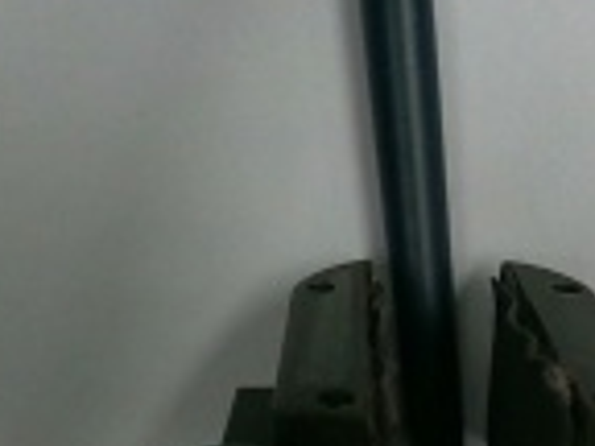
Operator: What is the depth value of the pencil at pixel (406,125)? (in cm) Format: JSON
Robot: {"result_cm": 10}
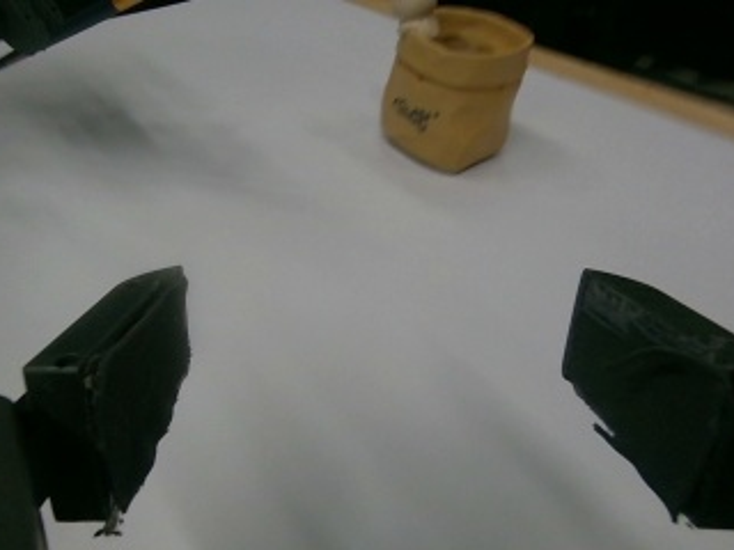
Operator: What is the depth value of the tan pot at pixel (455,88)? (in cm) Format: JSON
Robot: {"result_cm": 29}
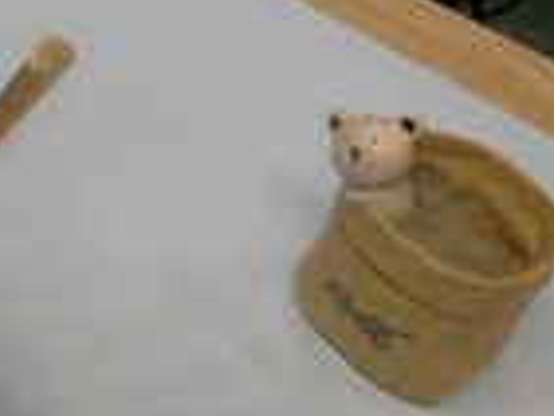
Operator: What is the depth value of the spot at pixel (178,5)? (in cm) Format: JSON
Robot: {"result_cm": 51}
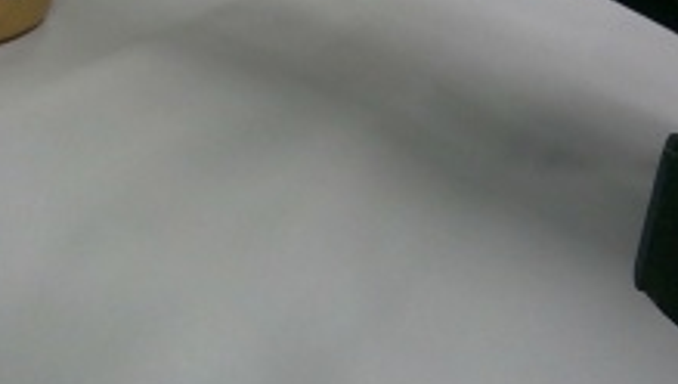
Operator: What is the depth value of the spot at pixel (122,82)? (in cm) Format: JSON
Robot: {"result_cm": 27}
